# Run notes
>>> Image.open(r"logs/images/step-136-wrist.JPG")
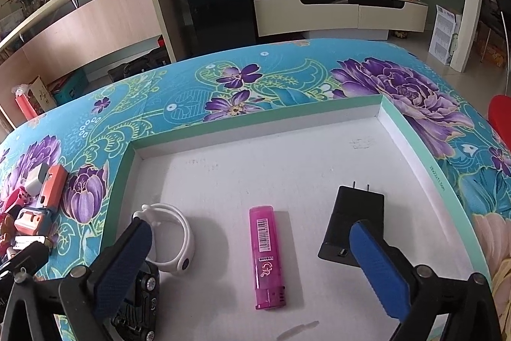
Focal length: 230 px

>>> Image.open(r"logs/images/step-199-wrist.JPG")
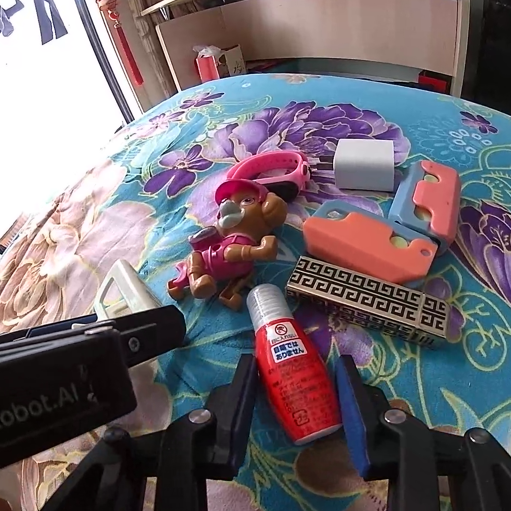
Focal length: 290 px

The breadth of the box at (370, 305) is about 0.9 inches.
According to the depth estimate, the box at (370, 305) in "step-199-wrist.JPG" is 5.0 inches from the camera.
